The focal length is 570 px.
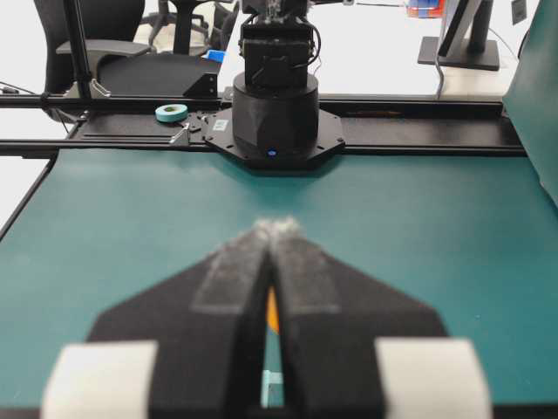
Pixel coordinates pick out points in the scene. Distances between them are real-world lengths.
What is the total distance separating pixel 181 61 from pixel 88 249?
42.02 inches

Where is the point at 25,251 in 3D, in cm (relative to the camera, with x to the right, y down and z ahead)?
(-26.6, 3.7, 60.3)

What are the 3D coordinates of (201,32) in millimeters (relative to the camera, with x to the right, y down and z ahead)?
(-347, -870, 2673)

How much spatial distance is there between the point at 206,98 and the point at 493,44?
65.8 cm

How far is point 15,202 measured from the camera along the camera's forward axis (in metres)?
0.68

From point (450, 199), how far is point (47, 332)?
493mm

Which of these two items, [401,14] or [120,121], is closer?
[120,121]

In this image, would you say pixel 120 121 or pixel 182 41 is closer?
pixel 120 121

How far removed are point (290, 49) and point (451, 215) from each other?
10.90 inches

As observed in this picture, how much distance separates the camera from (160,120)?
87.5 cm

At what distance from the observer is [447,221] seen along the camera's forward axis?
67.8 centimetres

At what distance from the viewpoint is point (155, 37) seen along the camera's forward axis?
2639mm

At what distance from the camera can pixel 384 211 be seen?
27.22 inches

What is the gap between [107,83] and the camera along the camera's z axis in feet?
4.61

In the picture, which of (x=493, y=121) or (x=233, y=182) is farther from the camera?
(x=493, y=121)

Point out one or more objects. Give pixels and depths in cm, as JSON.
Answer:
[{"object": "tape roll", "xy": [171, 112], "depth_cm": 88.7}]

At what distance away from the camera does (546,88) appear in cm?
71.9

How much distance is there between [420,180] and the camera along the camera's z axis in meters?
0.76
